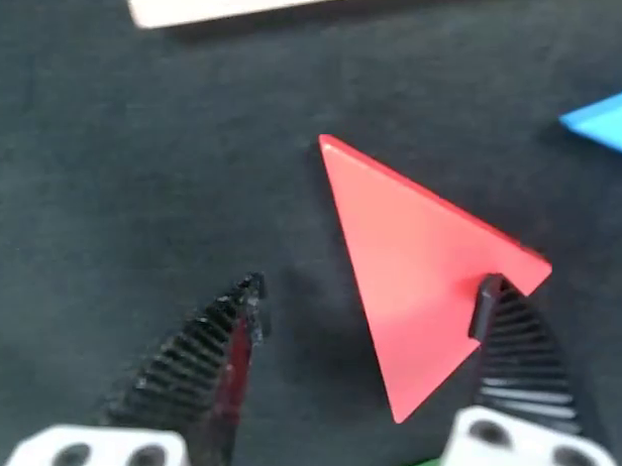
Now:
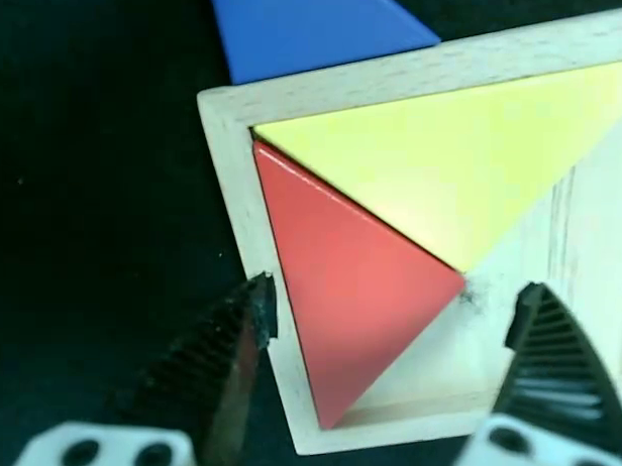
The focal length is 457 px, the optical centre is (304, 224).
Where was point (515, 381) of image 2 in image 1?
on the gripper
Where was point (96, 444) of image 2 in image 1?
on the gripper
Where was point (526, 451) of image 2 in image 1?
on the gripper
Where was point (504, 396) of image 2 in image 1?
on the gripper
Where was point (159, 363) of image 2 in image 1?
on the gripper
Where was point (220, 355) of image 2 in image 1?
on the gripper
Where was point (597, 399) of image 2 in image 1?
on the gripper
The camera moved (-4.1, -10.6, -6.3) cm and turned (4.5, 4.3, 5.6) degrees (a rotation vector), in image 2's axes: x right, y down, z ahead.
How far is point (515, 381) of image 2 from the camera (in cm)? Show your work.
In image 1: it moves with the camera, so can't triangulate
Estimated depth: about 8.7 cm
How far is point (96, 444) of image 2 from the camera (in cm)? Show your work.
In image 1: it moves with the camera, so can't triangulate
Estimated depth: about 7.5 cm
